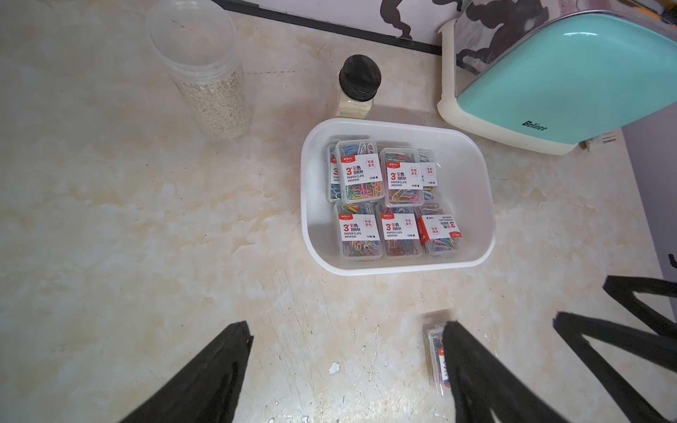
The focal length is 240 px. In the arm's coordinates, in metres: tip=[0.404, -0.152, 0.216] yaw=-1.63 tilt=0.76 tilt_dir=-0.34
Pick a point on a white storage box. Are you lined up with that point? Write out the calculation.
White storage box: pixel (315, 204)
Spot straight below the gripper: (297, 293)
Error right in the image ≈ 0.017 m
Error up in the image ≈ 0.100 m
Image right, in the arm's axes = (cos(yaw), sin(yaw)) = (cos(-1.63), sin(-1.63)) = (-0.059, -0.998)
Image up, in the arm's axes = (-sin(yaw), cos(yaw)) = (0.998, -0.059)
Move = error right × image right + error up × image up = 0.017 × (-0.059, -0.998) + 0.100 × (0.998, -0.059) = (0.099, -0.023) m
Goal = tip + move = (0.404, -0.152) + (0.099, -0.023) = (0.503, -0.175) m
Length of the move = √(0.099² + (-0.023)²) = 0.102 m
Lined up (within 0.02 m)? 0.102 ≥ 0.02, so no
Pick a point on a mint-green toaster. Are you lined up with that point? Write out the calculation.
Mint-green toaster: pixel (571, 84)
Spot straight below the gripper: (297, 293)
Error right in the image ≈ 0.306 m
Error up in the image ≈ 0.228 m
Image right, in the arm's axes = (cos(yaw), sin(yaw)) = (cos(-1.63), sin(-1.63)) = (-0.059, -0.998)
Image up, in the arm's axes = (-sin(yaw), cos(yaw)) = (0.998, -0.059)
Move = error right × image right + error up × image up = 0.306 × (-0.059, -0.998) + 0.228 × (0.998, -0.059) = (0.209, -0.319) m
Goal = tip + move = (0.404, -0.152) + (0.209, -0.319) = (0.613, -0.471) m
Length of the move = √(0.209² + (-0.319)²) = 0.381 m
Lined up (within 0.02 m)? 0.381 ≥ 0.02, so no
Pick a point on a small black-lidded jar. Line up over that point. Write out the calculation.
Small black-lidded jar: pixel (359, 84)
Spot straight below the gripper: (297, 293)
Error right in the image ≈ 0.043 m
Error up in the image ≈ 0.192 m
Image right, in the arm's axes = (cos(yaw), sin(yaw)) = (cos(-1.63), sin(-1.63)) = (-0.059, -0.998)
Image up, in the arm's axes = (-sin(yaw), cos(yaw)) = (0.998, -0.059)
Move = error right × image right + error up × image up = 0.043 × (-0.059, -0.998) + 0.192 × (0.998, -0.059) = (0.189, -0.054) m
Goal = tip + move = (0.404, -0.152) + (0.189, -0.054) = (0.593, -0.206) m
Length of the move = √(0.189² + (-0.054)²) = 0.197 m
Already lined up (within 0.02 m)? 0.197 ≥ 0.02, so no
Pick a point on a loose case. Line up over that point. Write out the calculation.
Loose case: pixel (432, 341)
Spot straight below the gripper: (297, 293)
Error right in the image ≈ 0.164 m
Error up in the image ≈ -0.055 m
Image right, in the arm's axes = (cos(yaw), sin(yaw)) = (cos(-1.63), sin(-1.63)) = (-0.059, -0.998)
Image up, in the arm's axes = (-sin(yaw), cos(yaw)) = (0.998, -0.059)
Move = error right × image right + error up × image up = 0.164 × (-0.059, -0.998) + (-0.055) × (0.998, -0.059) = (-0.065, -0.160) m
Goal = tip + move = (0.404, -0.152) + (-0.065, -0.160) = (0.339, -0.312) m
Length of the move = √((-0.065)² + (-0.160)²) = 0.173 m
Already lined up (within 0.02 m)? 0.173 ≥ 0.02, so no
